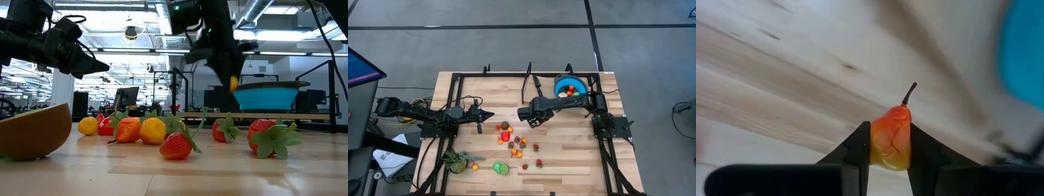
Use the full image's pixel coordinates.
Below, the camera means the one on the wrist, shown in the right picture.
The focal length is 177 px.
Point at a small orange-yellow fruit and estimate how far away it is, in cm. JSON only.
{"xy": [890, 138], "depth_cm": 8.8}
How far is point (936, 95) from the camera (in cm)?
23.4
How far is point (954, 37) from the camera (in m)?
0.165
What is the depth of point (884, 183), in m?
0.247
